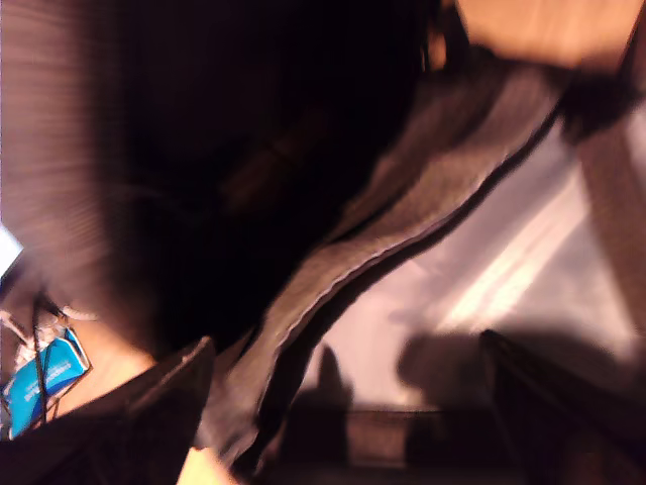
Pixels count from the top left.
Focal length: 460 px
Guess how far the surface at column 201, row 346 is from the lens. Measure in centimeters. Return JSON.

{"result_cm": 12.4}

Pick the nearer of the surface at column 46, row 409 and the surface at column 97, row 419. Return JSON.

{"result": "surface at column 97, row 419"}

How far is it from the surface at column 46, row 409 over to the surface at column 29, row 365 in centimeters? Return JSON.

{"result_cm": 7.0}

Say the depth of the surface at column 159, row 468. Measure in centimeters. Return JSON.

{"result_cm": 10.2}

What's the depth of the surface at column 135, row 446 in this frame in centimeters? Return JSON.

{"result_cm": 9.3}

Need depth of the surface at column 29, row 365 from the camera. Measure in centimeters. Return JSON.

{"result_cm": 58.2}

